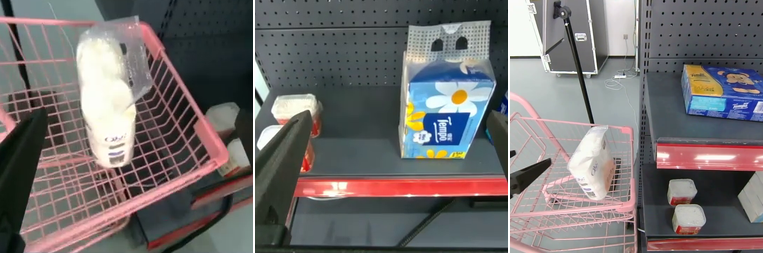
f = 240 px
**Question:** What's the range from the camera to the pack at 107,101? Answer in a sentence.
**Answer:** I'd estimate 30.9 centimetres.

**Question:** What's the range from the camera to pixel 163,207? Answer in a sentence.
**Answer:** I'd estimate 92.1 centimetres.

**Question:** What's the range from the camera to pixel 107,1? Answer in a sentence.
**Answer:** I'd estimate 78.8 centimetres.

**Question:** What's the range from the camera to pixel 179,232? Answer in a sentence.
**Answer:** I'd estimate 91.4 centimetres.

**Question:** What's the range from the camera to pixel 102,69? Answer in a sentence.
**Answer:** I'd estimate 33.1 centimetres.

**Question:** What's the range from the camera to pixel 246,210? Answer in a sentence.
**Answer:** I'd estimate 107.4 centimetres.

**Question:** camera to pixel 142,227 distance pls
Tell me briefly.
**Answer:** Estimated at 86.3 centimetres.

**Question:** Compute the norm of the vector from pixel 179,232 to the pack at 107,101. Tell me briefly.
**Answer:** Close to 77.2 centimetres.

